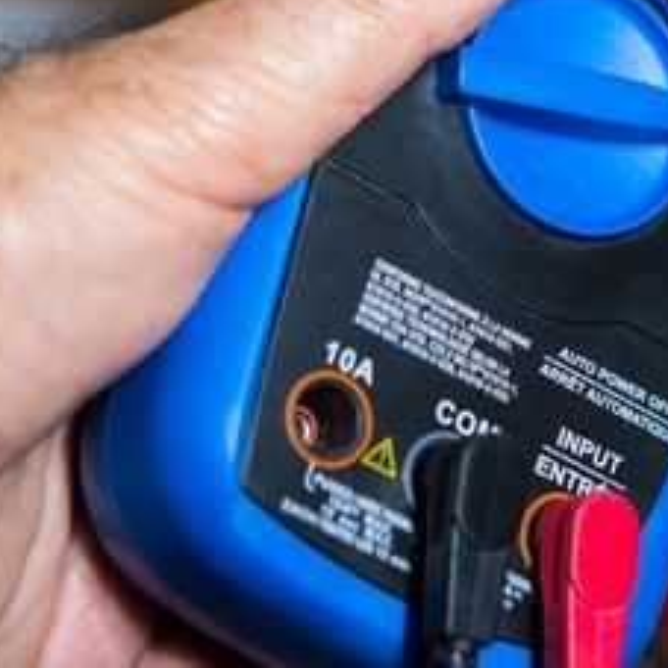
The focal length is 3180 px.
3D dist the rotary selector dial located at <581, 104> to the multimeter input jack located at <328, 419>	2.1 inches
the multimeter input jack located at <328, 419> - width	0.5 inches
